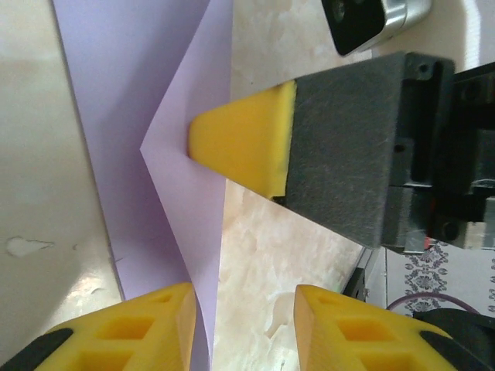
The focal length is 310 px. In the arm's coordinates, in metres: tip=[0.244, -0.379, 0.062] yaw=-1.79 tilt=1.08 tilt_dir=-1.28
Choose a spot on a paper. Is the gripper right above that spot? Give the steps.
Paper: at (126, 46)
Spot straight below the gripper: (141, 274)
Offset right in the image ~ -0.009 m
Offset up in the image ~ 0.085 m
Image right, in the arm's axes = (cos(yaw), sin(yaw)) = (cos(-1.79), sin(-1.79)) = (-0.217, -0.976)
Image up, in the arm's axes = (-sin(yaw), cos(yaw)) = (0.976, -0.217)
Move = offset right * image right + offset up * image up = -0.009 * (-0.217, -0.976) + 0.085 * (0.976, -0.217) = (0.085, -0.010) m
New position = tip + move = (0.244, -0.379) + (0.085, -0.010) = (0.329, -0.389) m
Distance to move = sqrt(0.085**2 + (-0.010)**2) = 0.086 m
Lined up (within 0.02 m)? 0.086 >= 0.02, so no
